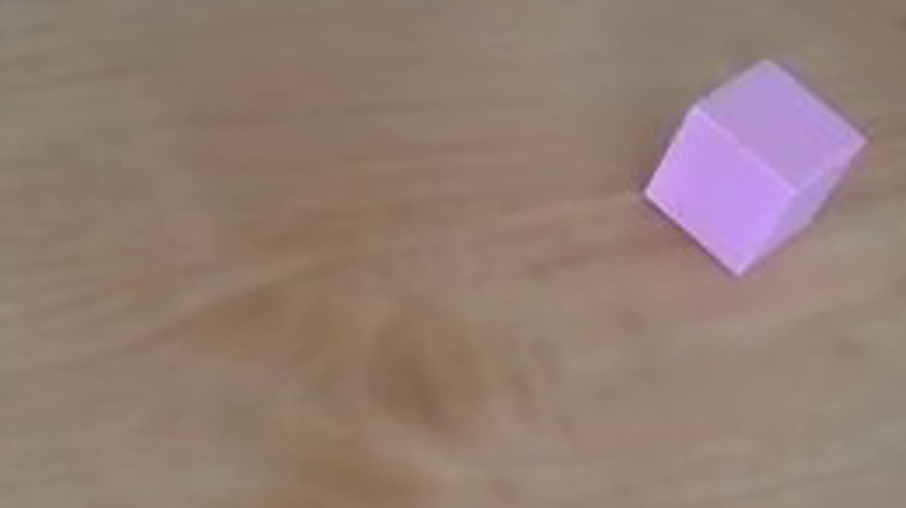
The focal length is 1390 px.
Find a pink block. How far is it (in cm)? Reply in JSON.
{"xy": [760, 148], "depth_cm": 30.1}
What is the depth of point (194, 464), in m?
0.265
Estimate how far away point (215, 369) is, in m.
0.278
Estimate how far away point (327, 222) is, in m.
0.306
